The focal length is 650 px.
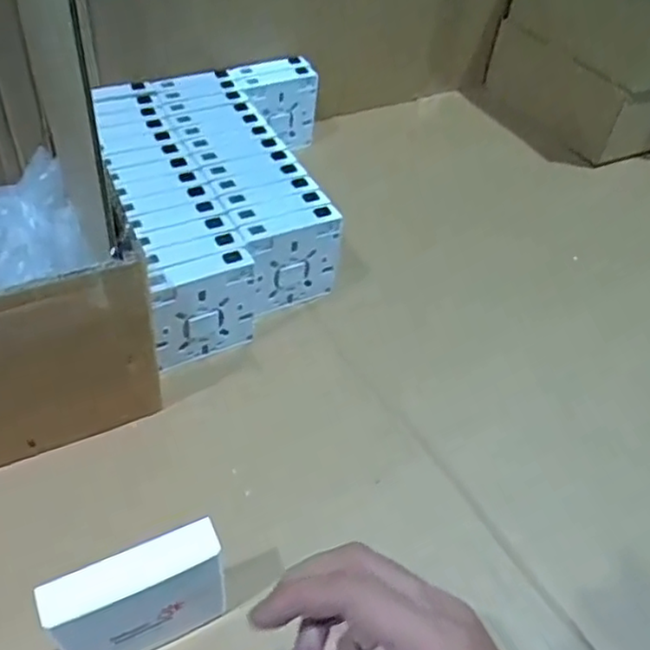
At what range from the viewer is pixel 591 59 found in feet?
2.416

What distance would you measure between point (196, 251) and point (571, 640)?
358mm

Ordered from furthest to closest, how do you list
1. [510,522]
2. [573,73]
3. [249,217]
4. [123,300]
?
[573,73] > [249,217] > [510,522] > [123,300]

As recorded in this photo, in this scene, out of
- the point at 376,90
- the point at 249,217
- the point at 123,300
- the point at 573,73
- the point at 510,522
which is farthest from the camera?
the point at 376,90

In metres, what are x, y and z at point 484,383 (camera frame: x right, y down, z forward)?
(0.120, 0.044, 0.492)

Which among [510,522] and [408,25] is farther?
[408,25]

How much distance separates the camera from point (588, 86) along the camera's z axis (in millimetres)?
752

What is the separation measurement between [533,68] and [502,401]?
0.513 meters

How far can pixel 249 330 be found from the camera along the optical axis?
532 millimetres

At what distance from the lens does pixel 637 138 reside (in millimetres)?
756

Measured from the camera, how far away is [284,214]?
0.522 meters

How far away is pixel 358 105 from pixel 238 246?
0.461 meters

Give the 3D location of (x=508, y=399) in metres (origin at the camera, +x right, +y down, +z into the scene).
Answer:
(0.137, 0.055, 0.485)

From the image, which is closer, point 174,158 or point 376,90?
point 174,158

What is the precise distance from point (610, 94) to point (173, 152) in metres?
0.492

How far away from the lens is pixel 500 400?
487 millimetres

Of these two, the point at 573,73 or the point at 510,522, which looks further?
the point at 573,73

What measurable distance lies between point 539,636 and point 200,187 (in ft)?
1.331

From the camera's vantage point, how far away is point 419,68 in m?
0.811

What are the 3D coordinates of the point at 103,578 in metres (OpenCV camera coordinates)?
(-0.107, 0.123, 0.315)

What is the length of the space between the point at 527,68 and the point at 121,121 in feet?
1.689

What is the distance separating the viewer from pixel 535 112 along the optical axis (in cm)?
82.8

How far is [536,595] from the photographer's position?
0.418m
